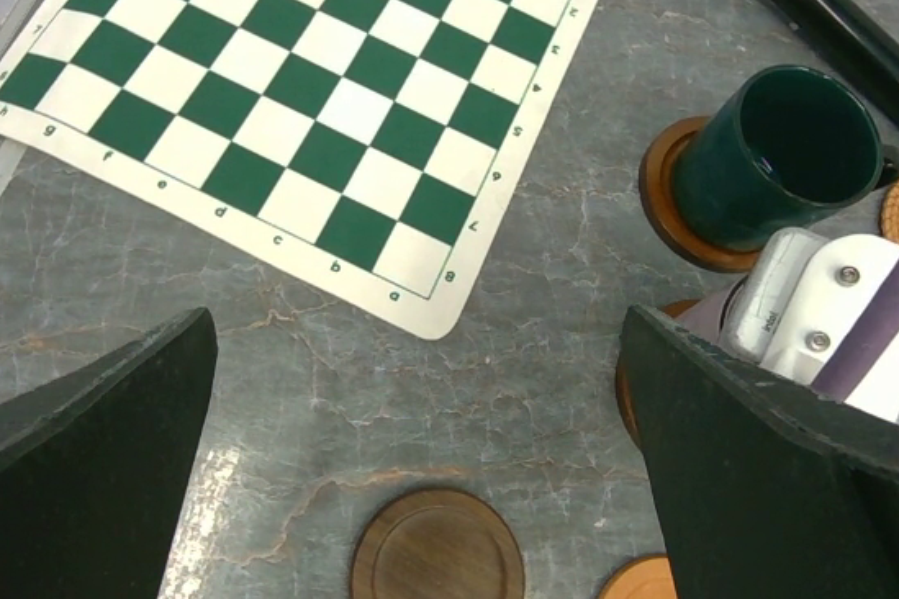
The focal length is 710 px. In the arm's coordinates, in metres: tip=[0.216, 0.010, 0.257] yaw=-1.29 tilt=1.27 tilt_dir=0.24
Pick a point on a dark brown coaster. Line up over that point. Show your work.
Dark brown coaster: at (438, 558)
Going straight down, the gripper lands at: (346, 448)
Offset right in the image ≈ 0.048 m
Offset up in the image ≈ -0.053 m
Image right, in the arm's axes = (cos(yaw), sin(yaw)) = (cos(-1.29), sin(-1.29)) = (0.277, -0.961)
Image up, in the arm's axes = (-sin(yaw), cos(yaw)) = (0.961, 0.277)
Move = offset right × image right + offset up × image up = 0.048 × (0.277, -0.961) + (-0.053) × (0.961, 0.277) = (-0.038, -0.061) m
New position = tip + move = (0.216, 0.010) + (-0.038, -0.061) = (0.178, -0.051) m
Length of the move = √((-0.038)² + (-0.061)²) = 0.072 m
Lined up before moving (within 0.02 m)? 0.072 ≥ 0.02, so no
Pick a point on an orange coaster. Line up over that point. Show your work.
Orange coaster: at (644, 583)
Going straight down, the gripper lands at: (346, 448)
Offset right in the image ≈ 0.159 m
Offset up in the image ≈ -0.067 m
Image right, in the arm's axes = (cos(yaw), sin(yaw)) = (cos(-1.29), sin(-1.29)) = (0.277, -0.961)
Image up, in the arm's axes = (-sin(yaw), cos(yaw)) = (0.961, 0.277)
Move = offset right × image right + offset up × image up = 0.159 × (0.277, -0.961) + (-0.067) × (0.961, 0.277) = (-0.020, -0.171) m
New position = tip + move = (0.216, 0.010) + (-0.020, -0.171) = (0.196, -0.161) m
Length of the move = √((-0.020)² + (-0.171)²) = 0.172 m
Lined up before moving (within 0.02 m)? 0.172 ≥ 0.02, so no
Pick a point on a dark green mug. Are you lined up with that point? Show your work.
Dark green mug: at (804, 161)
Going straight down, the gripper lands at: (346, 448)
Offset right in the image ≈ 0.273 m
Offset up in the image ≈ 0.172 m
Image right, in the arm's axes = (cos(yaw), sin(yaw)) = (cos(-1.29), sin(-1.29)) = (0.277, -0.961)
Image up, in the arm's axes = (-sin(yaw), cos(yaw)) = (0.961, 0.277)
Move = offset right × image right + offset up × image up = 0.273 × (0.277, -0.961) + 0.172 × (0.961, 0.277) = (0.241, -0.215) m
New position = tip + move = (0.216, 0.010) + (0.241, -0.215) = (0.457, -0.205) m
Length of the move = √(0.241² + (-0.215)²) = 0.323 m
Lined up (within 0.02 m)? 0.323 ≥ 0.02, so no
